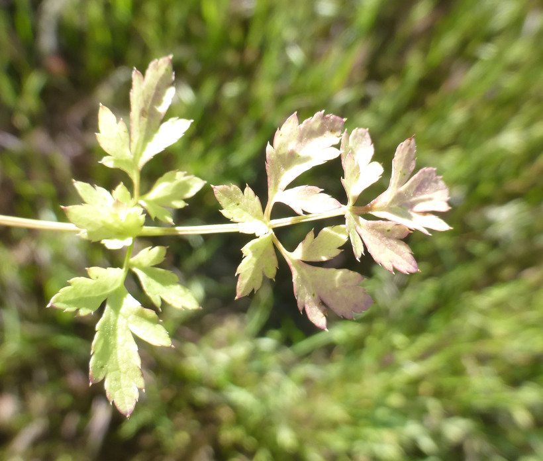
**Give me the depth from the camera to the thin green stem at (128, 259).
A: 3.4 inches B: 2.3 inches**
A

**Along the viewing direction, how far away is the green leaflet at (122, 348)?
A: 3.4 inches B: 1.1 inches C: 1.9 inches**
A

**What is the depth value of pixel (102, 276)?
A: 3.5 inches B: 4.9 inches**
A

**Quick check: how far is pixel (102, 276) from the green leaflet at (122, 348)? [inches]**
0.5 inches.

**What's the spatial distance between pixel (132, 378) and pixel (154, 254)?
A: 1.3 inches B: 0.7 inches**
B

